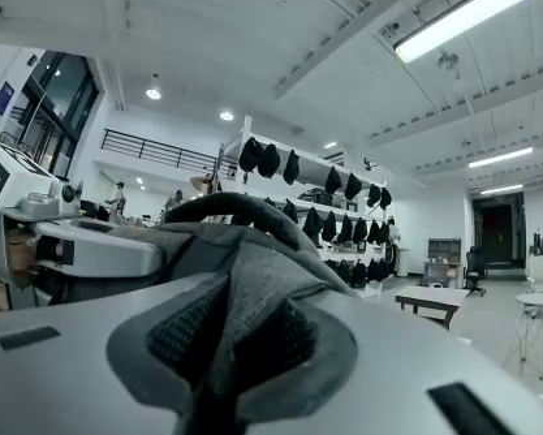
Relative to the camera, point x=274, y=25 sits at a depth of 48.3 inches.
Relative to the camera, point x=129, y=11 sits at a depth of 34.7 inches.
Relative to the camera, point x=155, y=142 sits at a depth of 234.4 inches.
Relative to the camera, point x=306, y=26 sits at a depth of 48.2 inches.
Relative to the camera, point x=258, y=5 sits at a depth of 40.5 inches.
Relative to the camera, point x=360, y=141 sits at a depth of 120.7 inches.
